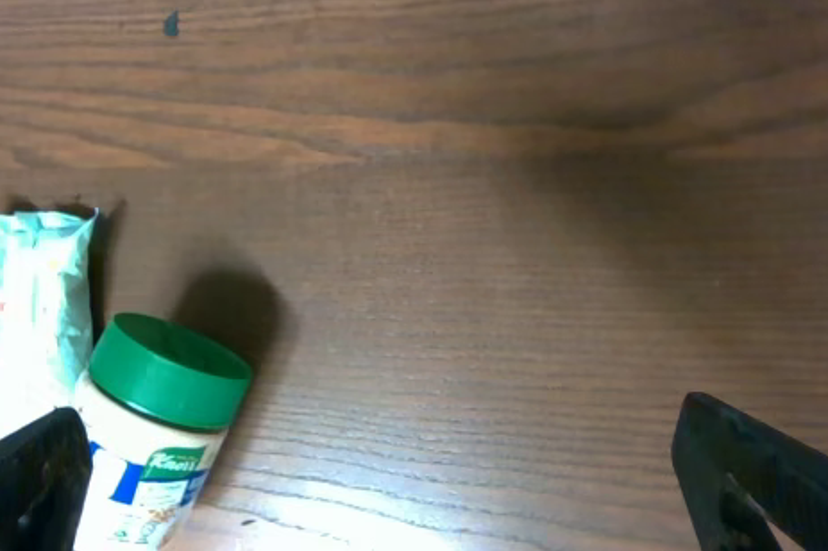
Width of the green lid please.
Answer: Around 63 mm
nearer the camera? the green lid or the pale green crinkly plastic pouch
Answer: The green lid
